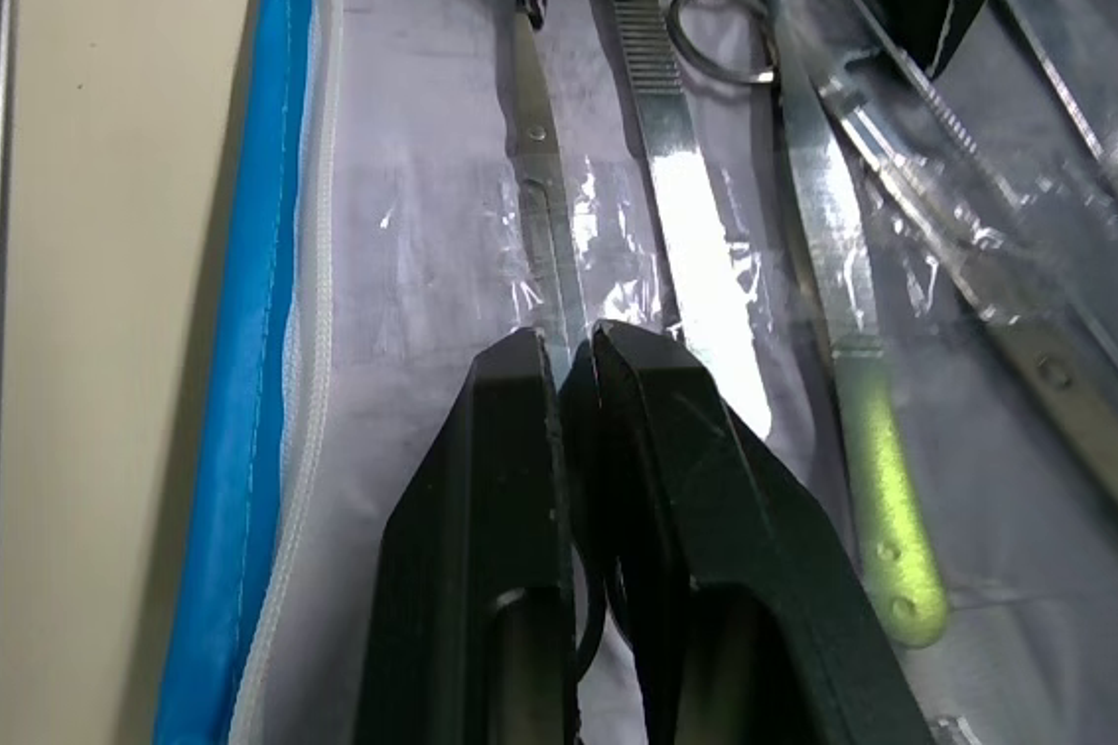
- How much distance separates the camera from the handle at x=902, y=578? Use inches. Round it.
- In this image, the depth of the handle at x=902, y=578 is roughly 4 inches.
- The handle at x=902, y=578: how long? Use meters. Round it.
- In the real world, the longest dimension of the handle at x=902, y=578 is about 0.04 meters.
